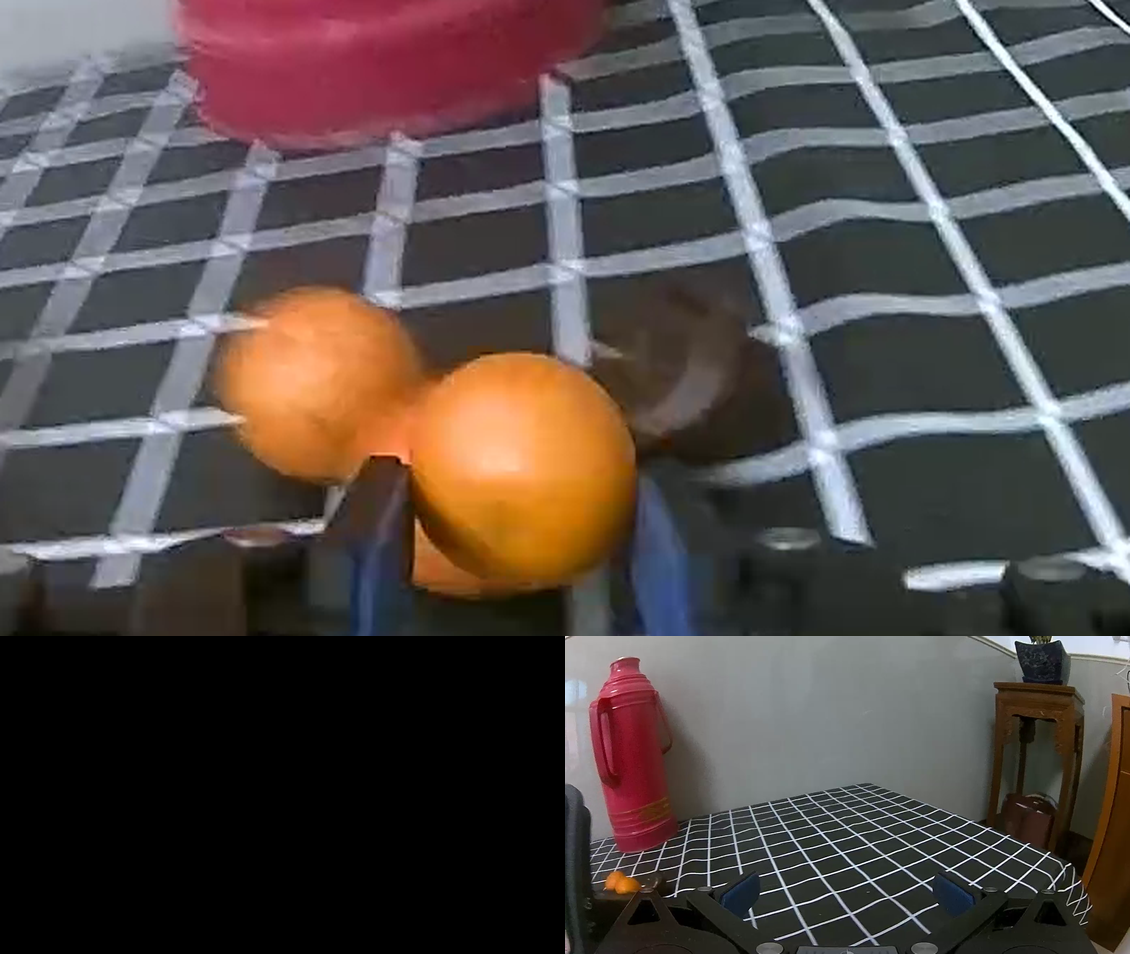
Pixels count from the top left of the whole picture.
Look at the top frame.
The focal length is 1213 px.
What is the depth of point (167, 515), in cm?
23.3
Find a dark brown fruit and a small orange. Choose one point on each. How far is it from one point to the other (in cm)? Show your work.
Dark brown fruit: pixel (689, 380), depth: about 21.0 cm
Small orange: pixel (316, 380), depth: about 21.9 cm
Difference in the image plane: about 6.7 cm
Depth difference = 21.9 - 21.0 = 0.9 cm
Total distance = sqrt(difference in the image plane^2 + depth difference^2) = sqrt(6.7^2 + 0.9^2) = 6.8 cm
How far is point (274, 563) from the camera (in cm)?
10.4
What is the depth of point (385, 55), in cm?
35.5
